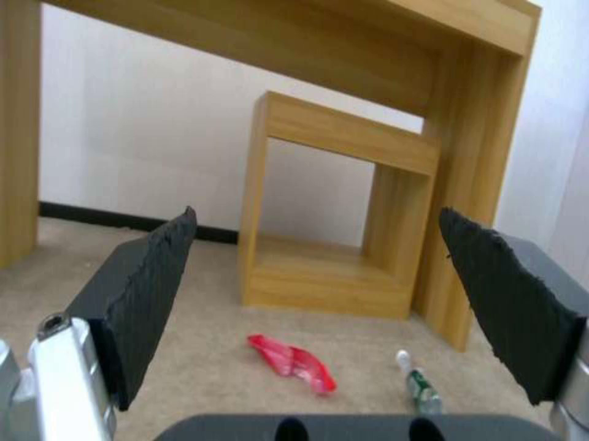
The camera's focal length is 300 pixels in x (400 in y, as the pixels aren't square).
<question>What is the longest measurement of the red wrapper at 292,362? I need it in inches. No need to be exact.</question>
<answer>Roughly 9 inches at its longest.</answer>
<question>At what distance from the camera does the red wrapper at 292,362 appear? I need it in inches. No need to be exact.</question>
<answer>I'd estimate 26 inches.</answer>
